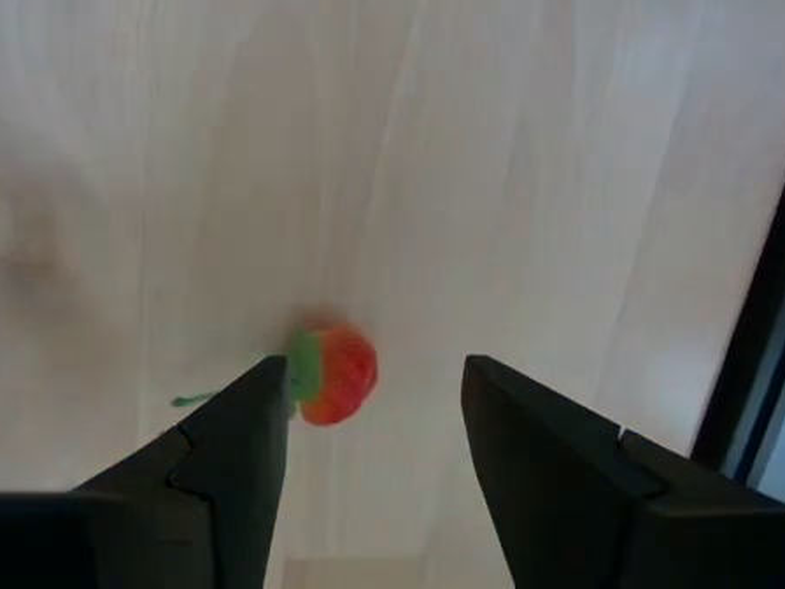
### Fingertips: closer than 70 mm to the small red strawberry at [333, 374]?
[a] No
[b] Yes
[b] Yes

